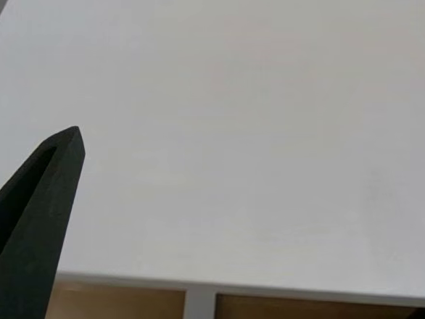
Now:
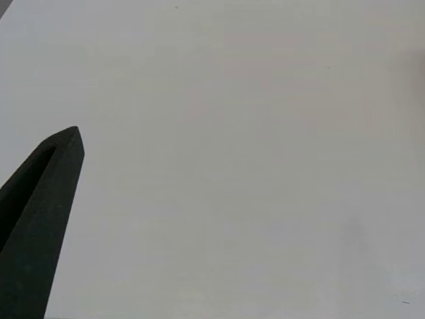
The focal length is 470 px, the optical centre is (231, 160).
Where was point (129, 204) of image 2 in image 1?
[170, 156]
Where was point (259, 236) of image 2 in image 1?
[303, 191]
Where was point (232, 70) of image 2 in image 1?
[275, 8]
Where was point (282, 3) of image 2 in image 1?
out of view
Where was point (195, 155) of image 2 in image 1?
[236, 103]
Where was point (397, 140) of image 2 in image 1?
out of view
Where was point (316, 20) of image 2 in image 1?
out of view
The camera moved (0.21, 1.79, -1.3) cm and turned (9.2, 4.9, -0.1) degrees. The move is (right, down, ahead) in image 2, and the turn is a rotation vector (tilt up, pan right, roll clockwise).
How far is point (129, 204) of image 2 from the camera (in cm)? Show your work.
In image 1: (170, 156)
Lens distortion: small
Without the rotation = (170, 156) rotated by (-9.2, -4.9, 0.1) degrees = (127, 232)
Shift in y = 232 - 204 = 28 px
Pixels from centre = 232 - 160 = 72 px
Depth = (focal length * move down - pixels from centre * move ahead) / shift = (470 * 1.79 - 72 * (-1.3)) / 28 = (841.3 - (-93.6)) / 28 = 934.9 / 28 = 33.4 cm
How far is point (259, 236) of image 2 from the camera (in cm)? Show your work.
In image 1: (303, 191)
Lens distortion: small
Without the rotation = (303, 191) rotated by (-9.2, -4.9, 0.1) degrees = (263, 268)
Shift in y = 268 - 236 = 32 px
Pixels from centre = 268 - 160 = 108 px
Depth = (focal length * move down - pixels from centre * move ahead) / shift = (470 * 1.79 - 108 * (-1.3)) / 32 = (841.3 - (-140.4)) / 32 = 981.7 / 32 = 30.7 cm
